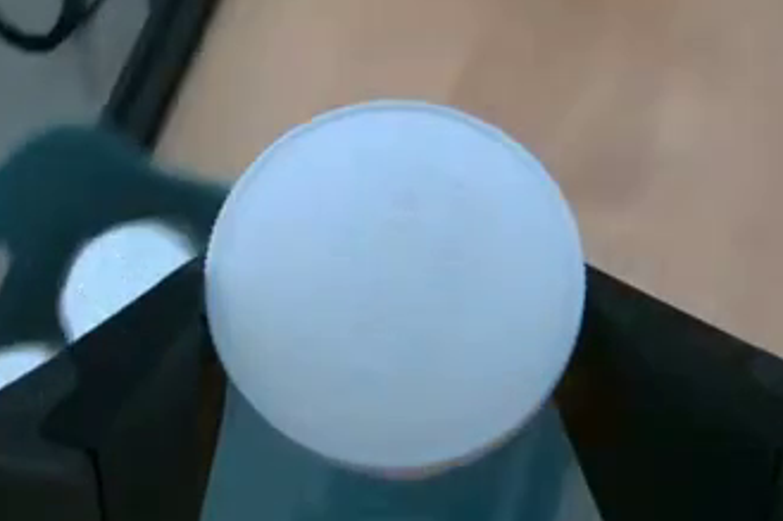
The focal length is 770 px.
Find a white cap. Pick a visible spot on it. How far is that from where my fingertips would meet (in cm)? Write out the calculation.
Where the fingertips would meet: pixel (390, 295), depth: about 11.0 cm
White cap: pixel (398, 274), depth: about 8.8 cm
Ahead = object depth - fingertip depth = 8.8 - 11.0 = -2.2 cm
Right of the fingertips: about -0.1 cm
Down from the fingertips: about -0.6 cm
Total distance = sqrt(ahead^2 + right^2 + down^2) = sqrt((-2.2)^2 + (-0.1)^2 + (-0.6)^2) = 2.3 cm
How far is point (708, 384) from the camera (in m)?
0.068
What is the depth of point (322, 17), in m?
0.335
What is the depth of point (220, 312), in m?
0.091
